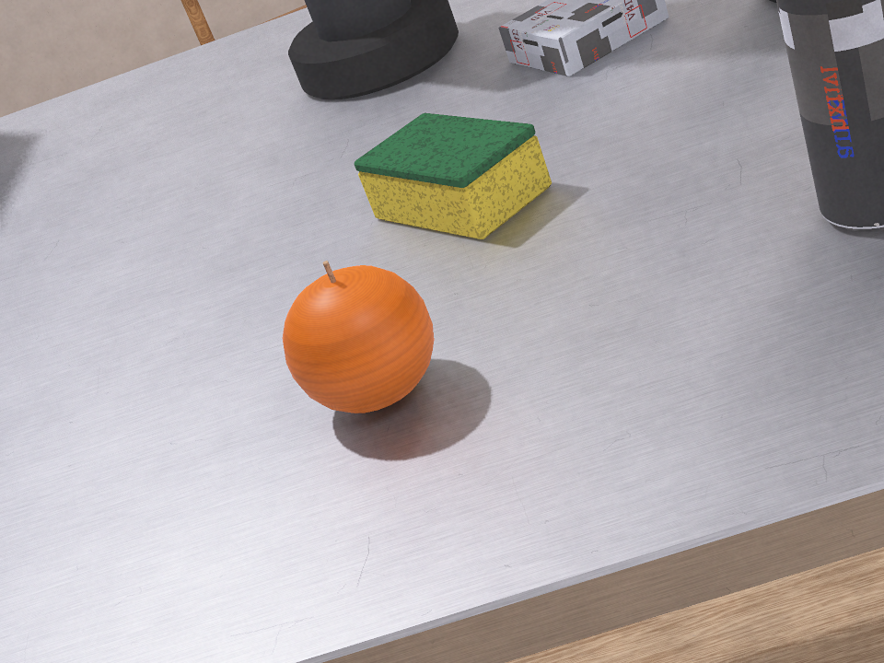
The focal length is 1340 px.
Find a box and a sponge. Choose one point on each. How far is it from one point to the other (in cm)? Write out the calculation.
Box: at (576, 31), depth: about 85.4 cm
Sponge: at (454, 174), depth: about 70.1 cm
Difference across the image: about 13.5 cm
Depth difference = 85.4 - 70.1 = 15.3 cm
Total distance = sqrt(difference across the image^2 + depth difference^2) = sqrt(13.5^2 + 15.3^2) = 20.4 cm
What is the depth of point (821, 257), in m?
0.59
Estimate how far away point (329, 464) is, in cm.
58.6
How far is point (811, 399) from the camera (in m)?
0.52
